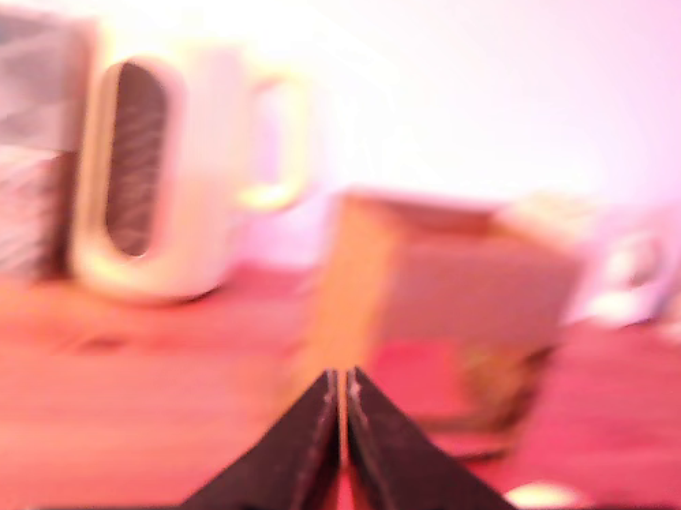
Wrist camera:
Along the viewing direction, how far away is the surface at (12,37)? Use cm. Around 51.5 centimeters.
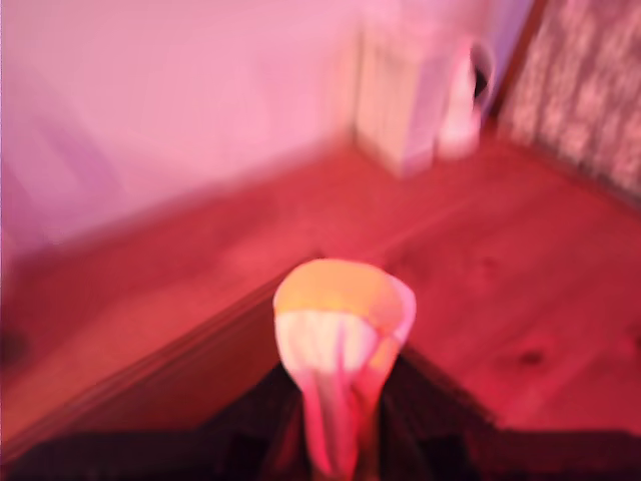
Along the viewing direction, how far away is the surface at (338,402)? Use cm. Around 9.9 centimeters.
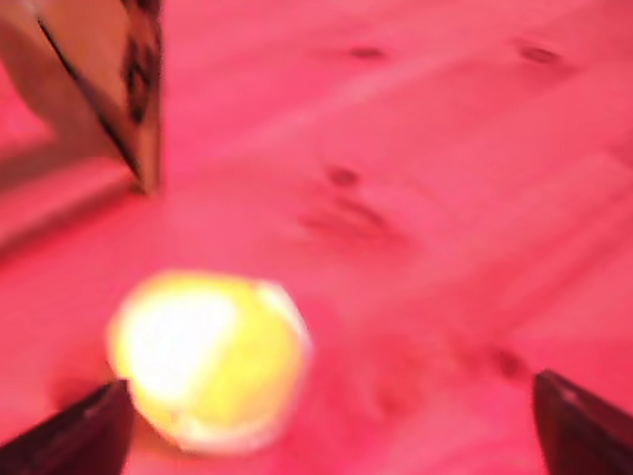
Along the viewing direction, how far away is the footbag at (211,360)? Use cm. Around 21.4 centimeters.
